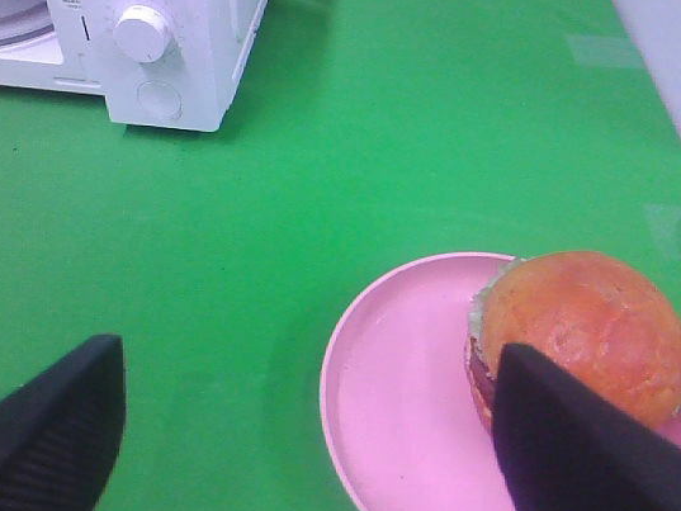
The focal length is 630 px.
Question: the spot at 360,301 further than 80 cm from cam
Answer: no

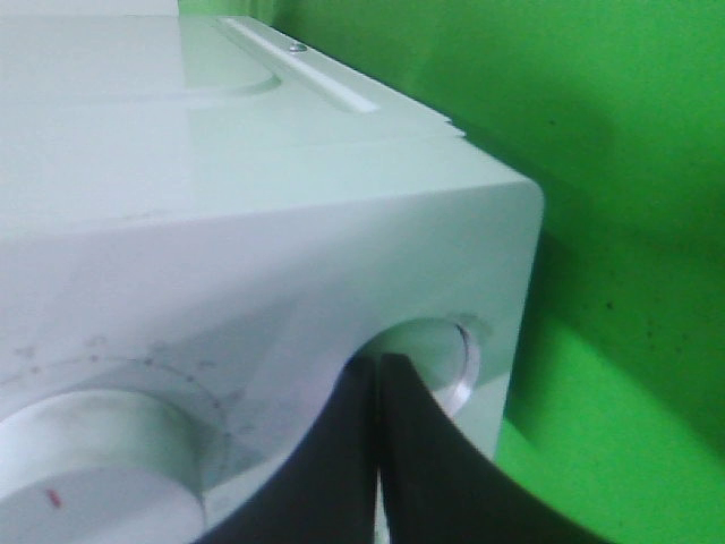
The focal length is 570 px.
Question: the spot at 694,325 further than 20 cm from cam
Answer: no

